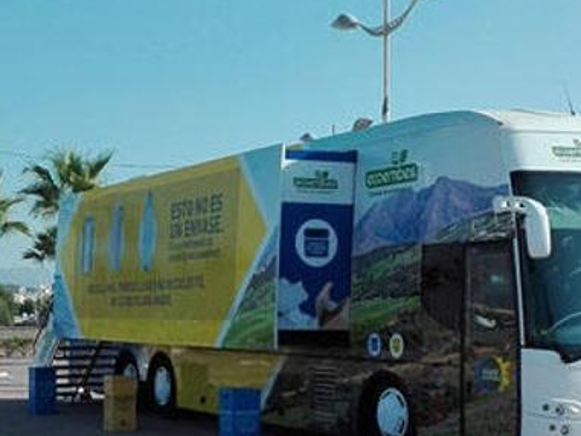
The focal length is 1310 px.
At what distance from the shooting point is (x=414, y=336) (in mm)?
14117

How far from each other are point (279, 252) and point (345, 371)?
5.25 ft

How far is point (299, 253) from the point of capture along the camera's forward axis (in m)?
15.6

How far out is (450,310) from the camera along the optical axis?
1357cm

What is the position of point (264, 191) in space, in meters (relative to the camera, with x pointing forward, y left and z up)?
(16.02, 0.32, 0.33)

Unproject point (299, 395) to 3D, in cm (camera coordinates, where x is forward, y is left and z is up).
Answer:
(1613, -11, -219)

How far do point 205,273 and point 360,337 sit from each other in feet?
10.7

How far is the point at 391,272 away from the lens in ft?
48.3

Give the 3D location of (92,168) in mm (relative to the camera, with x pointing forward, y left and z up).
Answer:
(35890, 5456, 1363)

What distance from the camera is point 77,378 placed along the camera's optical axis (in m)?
22.8

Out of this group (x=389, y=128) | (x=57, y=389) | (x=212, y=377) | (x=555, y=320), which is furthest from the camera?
(x=57, y=389)

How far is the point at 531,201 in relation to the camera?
489 inches

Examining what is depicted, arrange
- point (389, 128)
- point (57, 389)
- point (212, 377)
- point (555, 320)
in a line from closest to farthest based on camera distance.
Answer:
point (555, 320), point (389, 128), point (212, 377), point (57, 389)

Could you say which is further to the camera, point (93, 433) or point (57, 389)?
point (57, 389)

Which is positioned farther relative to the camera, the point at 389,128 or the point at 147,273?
the point at 147,273

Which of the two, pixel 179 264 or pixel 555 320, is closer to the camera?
pixel 555 320

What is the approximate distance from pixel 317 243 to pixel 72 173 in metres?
20.9

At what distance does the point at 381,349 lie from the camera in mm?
14668

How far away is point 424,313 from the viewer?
13973 millimetres

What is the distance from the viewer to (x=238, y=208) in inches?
658

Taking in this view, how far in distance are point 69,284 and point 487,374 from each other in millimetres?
11982

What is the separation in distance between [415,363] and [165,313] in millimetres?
5851

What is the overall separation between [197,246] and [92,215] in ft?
16.0
